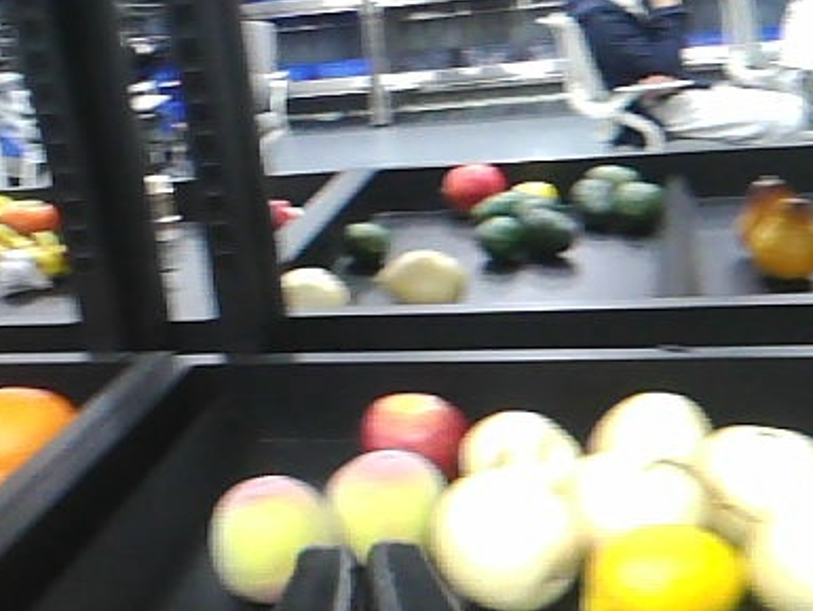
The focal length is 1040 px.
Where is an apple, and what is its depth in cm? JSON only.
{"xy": [421, 423], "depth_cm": 73.8}
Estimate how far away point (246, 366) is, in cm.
87.1
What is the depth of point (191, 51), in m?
0.819
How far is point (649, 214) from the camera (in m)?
1.369
